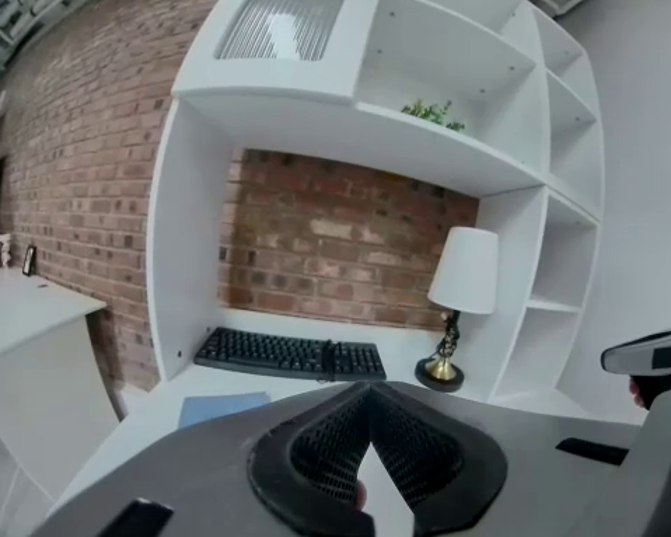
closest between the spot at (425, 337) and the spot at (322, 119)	the spot at (322, 119)
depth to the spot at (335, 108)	28.3 centimetres
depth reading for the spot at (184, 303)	40.2 centimetres
